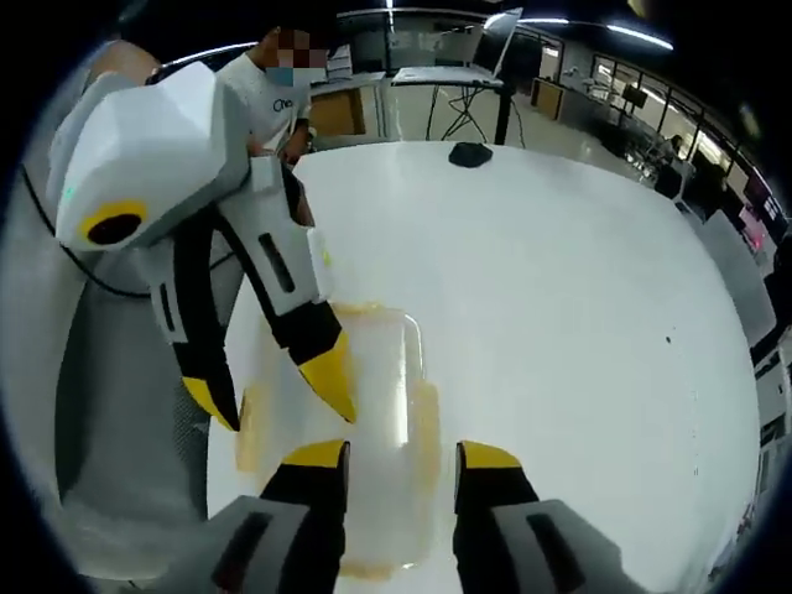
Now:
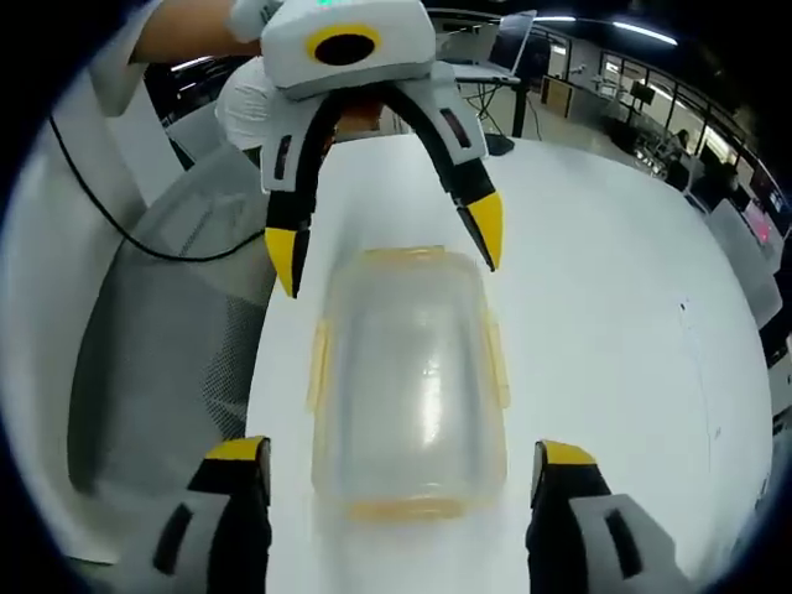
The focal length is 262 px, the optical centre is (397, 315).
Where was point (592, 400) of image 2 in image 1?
[547, 449]
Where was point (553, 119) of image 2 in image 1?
[542, 122]
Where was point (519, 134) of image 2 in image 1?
[502, 140]
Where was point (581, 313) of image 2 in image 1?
[544, 354]
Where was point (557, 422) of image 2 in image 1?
hidden
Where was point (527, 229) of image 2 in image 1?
[494, 256]
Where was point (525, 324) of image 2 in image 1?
[478, 369]
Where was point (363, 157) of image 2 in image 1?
[330, 172]
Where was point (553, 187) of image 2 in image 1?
[530, 203]
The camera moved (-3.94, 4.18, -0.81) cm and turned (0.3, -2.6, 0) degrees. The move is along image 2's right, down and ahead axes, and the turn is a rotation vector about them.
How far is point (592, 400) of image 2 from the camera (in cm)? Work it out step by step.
In image 1: (547, 449)
Lens distortion: too large to triangulate
Estimated depth ≈ 18.6 cm
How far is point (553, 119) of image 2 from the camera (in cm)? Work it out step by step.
In image 1: (542, 122)
Lens distortion: too large to triangulate
Estimated depth ≈ 237.9 cm
